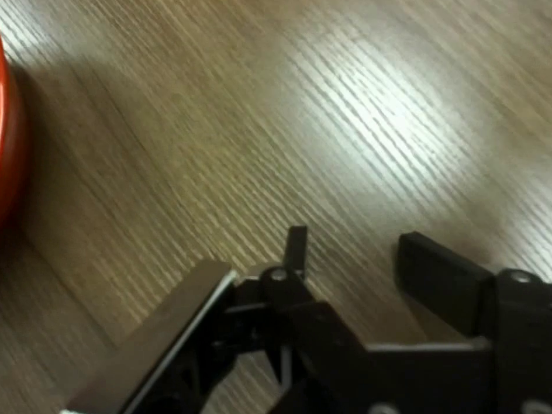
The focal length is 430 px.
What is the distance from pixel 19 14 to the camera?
0.216 m

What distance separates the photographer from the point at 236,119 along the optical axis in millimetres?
190

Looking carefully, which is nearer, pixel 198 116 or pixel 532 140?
pixel 532 140

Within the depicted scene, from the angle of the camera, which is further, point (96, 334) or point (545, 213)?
point (96, 334)

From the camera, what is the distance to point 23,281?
19.6 cm

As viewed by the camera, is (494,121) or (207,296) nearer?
(207,296)

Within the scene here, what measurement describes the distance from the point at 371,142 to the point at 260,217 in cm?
5.6

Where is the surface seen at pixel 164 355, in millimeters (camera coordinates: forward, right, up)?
(93, -24, -32)

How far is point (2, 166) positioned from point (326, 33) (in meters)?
0.138

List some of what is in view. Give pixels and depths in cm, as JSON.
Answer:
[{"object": "table", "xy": [189, 141], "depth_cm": 19.2}]

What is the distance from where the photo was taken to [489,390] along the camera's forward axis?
0.082m

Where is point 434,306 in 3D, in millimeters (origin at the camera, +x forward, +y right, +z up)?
(151, 56, -35)

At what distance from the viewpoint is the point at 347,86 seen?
185mm

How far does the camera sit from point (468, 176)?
17.1 centimetres

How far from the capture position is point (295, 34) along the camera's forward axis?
0.191 meters

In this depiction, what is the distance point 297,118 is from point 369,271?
0.235 feet

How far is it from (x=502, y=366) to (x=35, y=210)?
197mm

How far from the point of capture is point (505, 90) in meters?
0.174
